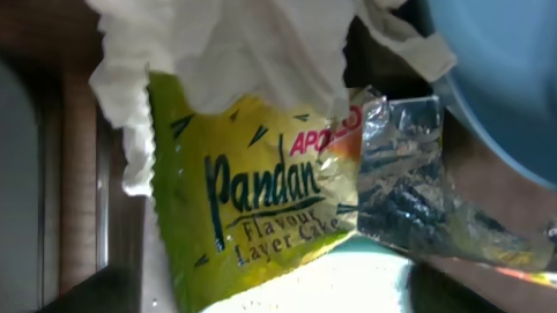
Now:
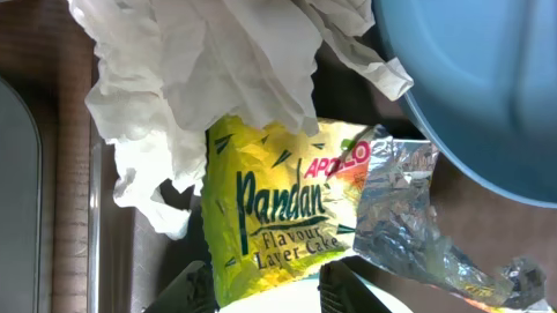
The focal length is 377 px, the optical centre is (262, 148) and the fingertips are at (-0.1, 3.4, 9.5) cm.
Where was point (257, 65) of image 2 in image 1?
[281, 37]
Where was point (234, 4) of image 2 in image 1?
out of view
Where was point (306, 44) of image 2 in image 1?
[338, 14]
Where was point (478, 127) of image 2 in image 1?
[515, 114]
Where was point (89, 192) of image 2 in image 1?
[96, 179]
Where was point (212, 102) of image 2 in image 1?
[229, 79]
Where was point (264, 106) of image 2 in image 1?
[288, 85]
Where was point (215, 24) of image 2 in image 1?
out of view
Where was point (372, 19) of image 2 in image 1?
out of view
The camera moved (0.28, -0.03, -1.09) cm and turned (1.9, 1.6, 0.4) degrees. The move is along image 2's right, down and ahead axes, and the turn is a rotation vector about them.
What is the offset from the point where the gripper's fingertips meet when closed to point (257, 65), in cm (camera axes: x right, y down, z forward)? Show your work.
Match in image 1: (281, 37)
Lens distortion: small
Corrected for the turn = (281, 37) rotated by (-1.9, -1.6, -0.4) degrees = (270, 50)
Shift in y = 50 − 65 = -15 px
Pixels from centre = 50 − 148 = -98 px
Depth = (focal length × move down − pixels from centre × move ahead) ÷ shift = (377 × (-0.03) − (-98) × (-1.09)) ÷ (-15) = (-11.31 − 106.82) ÷ (-15) = -118.13 ÷ (-15) = 7.9 cm
Right of the camera = (x − centre x) × depth ÷ focal length = (257 − 262) × 7.9 ÷ 377 = -0.1 cm
Down from the camera = (y − centre y) × depth ÷ focal length = (65 − 148) × 7.9 ÷ 377 = -1.7 cm
Offset = (right, down, depth) − fingertips = (-0.1, -1.7, 7.9) − (-0.1, 3.4, 9.5) = (0.0, -5.1, -1.6) cm
Would the fingertips close on that exact spot? no
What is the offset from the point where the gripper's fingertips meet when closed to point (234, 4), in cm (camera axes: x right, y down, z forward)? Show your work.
Match in image 1: out of view, so can't triangulate
Depth ≈ 8.7 cm
Right of the camera = (x − centre x) × depth ÷ focal length = (234 − 262) × 8.7 ÷ 377 = -0.6 cm
Down from the camera = (y − centre y) × depth ÷ focal length = (4 − 148) × 8.7 ÷ 377 = -3.3 cm
Offset = (right, down, depth) − fingertips = (-0.6, -3.3, 8.7) − (-0.1, 3.4, 9.5) = (-0.5, -6.7, -0.8) cm
Would the fingertips close on that exact spot? no
